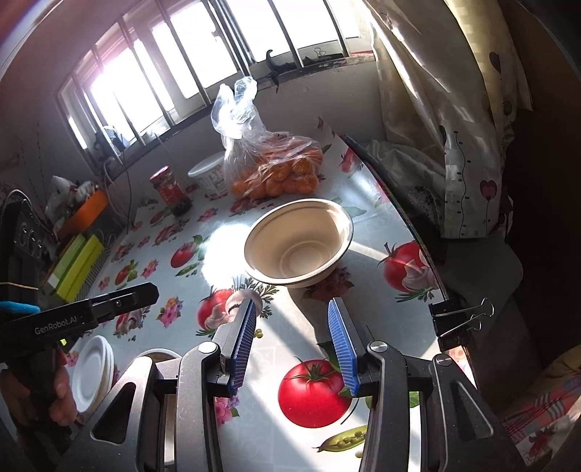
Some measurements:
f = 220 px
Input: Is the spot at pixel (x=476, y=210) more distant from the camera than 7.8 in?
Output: yes
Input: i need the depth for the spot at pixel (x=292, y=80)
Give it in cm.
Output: about 48.4 cm
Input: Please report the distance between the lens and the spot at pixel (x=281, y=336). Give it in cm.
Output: about 22.5 cm
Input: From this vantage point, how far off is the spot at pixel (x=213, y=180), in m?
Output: about 0.508 m
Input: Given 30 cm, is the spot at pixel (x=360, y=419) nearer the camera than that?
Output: yes
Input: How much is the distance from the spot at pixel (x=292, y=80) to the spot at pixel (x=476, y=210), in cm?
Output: about 55.1 cm
